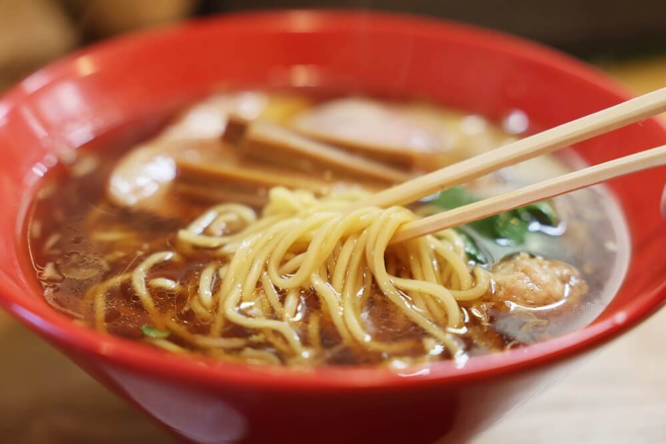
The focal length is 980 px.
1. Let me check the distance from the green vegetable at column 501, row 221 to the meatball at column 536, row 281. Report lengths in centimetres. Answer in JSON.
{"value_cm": 3.2}
